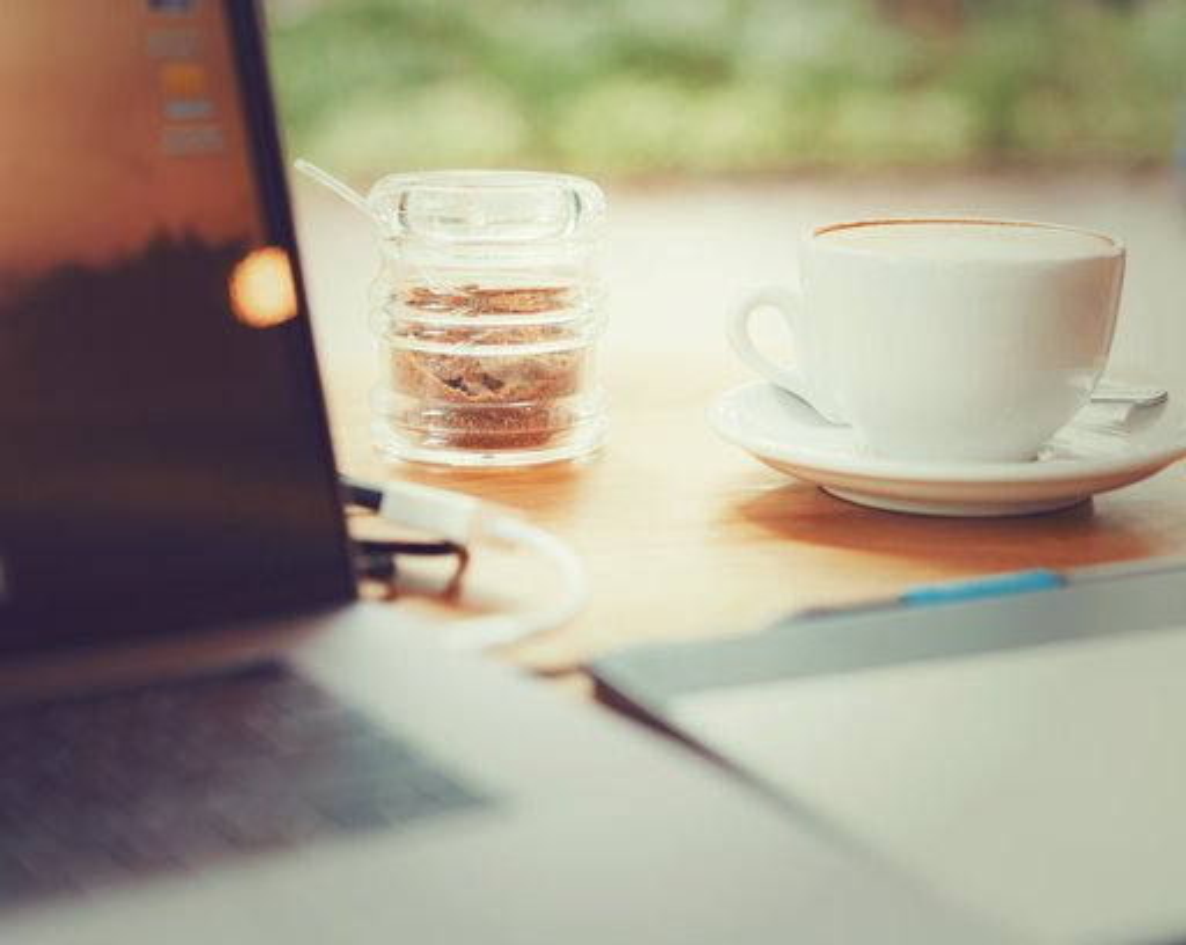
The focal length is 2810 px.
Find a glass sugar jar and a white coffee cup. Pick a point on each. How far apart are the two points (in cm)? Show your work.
Glass sugar jar: at (487, 318), depth ≈ 91.9 cm
White coffee cup: at (946, 330), depth ≈ 83.4 cm
Offset in the image plane ≈ 14.0 cm
Depth offset = 91.9 − 83.4 = 8.5 cm
Distance = √(offset in the image plane² + depth offset²) = √(14.0² + 8.5²) = 16.4 cm
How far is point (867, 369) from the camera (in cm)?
85.0
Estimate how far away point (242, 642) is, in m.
0.70
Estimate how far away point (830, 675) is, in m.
0.69
